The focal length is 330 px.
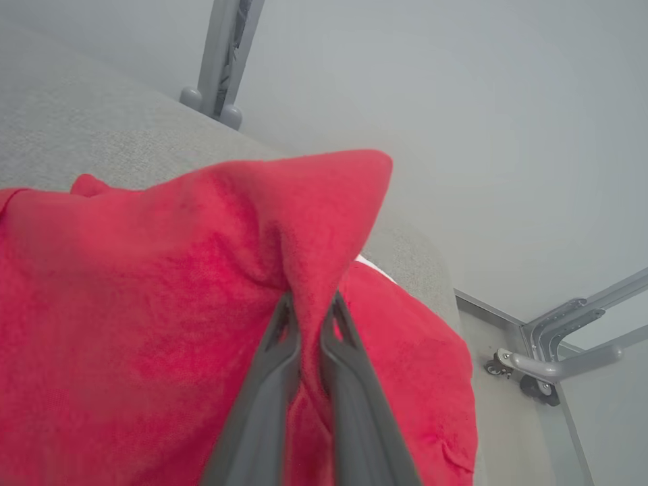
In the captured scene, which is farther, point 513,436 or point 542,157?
point 513,436

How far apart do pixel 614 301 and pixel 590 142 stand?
1.446 ft

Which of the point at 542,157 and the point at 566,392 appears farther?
the point at 566,392

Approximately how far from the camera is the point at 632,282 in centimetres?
77.4

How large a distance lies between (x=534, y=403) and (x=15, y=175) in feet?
3.63

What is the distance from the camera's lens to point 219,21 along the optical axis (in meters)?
0.55

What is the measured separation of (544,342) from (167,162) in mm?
1042

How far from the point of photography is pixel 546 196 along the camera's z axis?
681 mm

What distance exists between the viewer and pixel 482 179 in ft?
2.21

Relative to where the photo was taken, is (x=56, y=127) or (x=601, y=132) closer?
(x=56, y=127)

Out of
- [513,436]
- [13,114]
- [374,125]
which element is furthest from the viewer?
[513,436]

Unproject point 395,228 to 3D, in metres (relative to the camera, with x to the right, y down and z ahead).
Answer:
(0.083, -0.017, 0.401)

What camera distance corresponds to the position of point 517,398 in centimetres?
84.8

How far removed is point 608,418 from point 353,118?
0.82 metres

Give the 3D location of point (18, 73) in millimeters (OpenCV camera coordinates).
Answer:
(-272, -152, 283)

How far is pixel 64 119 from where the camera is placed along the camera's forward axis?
270 mm

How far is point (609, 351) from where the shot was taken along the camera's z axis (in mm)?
741

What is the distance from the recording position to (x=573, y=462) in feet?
2.36

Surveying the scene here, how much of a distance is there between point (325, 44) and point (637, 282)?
0.85 metres

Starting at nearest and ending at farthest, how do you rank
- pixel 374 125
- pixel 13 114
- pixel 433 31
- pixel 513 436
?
pixel 13 114 → pixel 433 31 → pixel 374 125 → pixel 513 436

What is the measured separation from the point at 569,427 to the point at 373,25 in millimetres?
947

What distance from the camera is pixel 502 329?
3.222ft

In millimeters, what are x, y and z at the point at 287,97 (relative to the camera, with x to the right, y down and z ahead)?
(-67, -263, 619)
